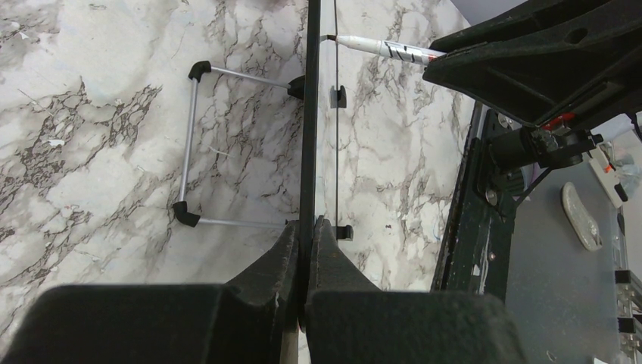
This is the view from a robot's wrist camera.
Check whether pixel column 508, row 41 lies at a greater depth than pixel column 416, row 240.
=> No.
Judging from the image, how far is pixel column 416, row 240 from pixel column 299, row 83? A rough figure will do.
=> 244 millimeters.
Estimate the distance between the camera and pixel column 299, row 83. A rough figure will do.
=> 368 millimeters.
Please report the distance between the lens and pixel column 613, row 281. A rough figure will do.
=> 741 millimeters.
